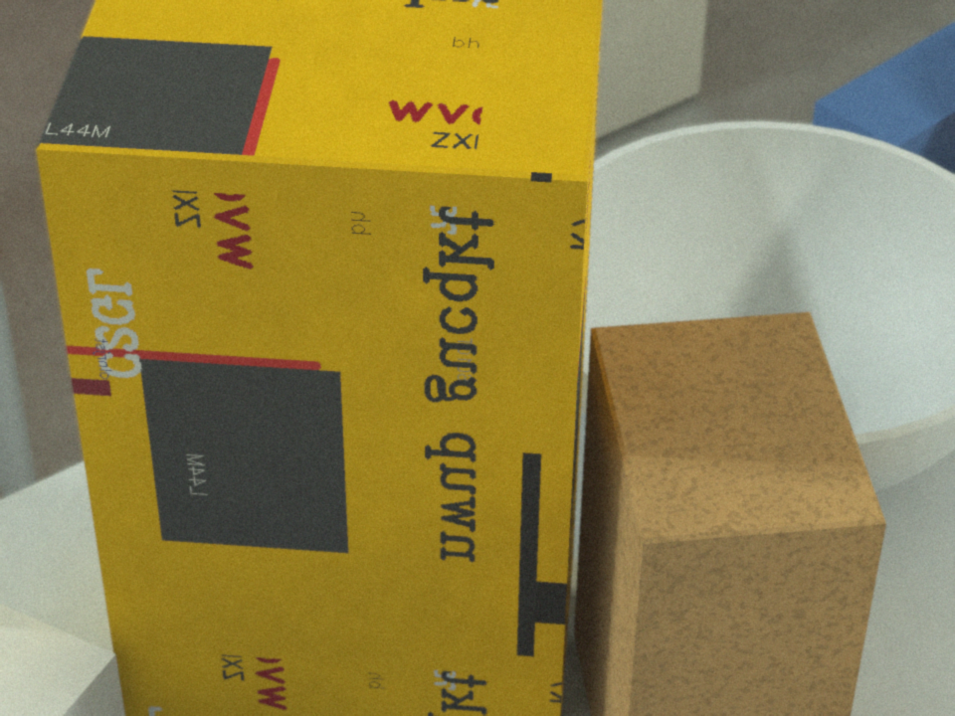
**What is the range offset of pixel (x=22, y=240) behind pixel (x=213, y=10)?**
166.7cm

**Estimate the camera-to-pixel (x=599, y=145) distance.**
220.8cm

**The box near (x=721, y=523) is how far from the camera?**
41.0cm

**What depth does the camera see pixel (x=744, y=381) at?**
44.0cm

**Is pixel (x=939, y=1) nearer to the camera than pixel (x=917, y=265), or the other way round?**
pixel (x=917, y=265)

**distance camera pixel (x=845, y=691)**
44.3cm

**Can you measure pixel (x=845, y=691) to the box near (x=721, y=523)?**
5.7cm

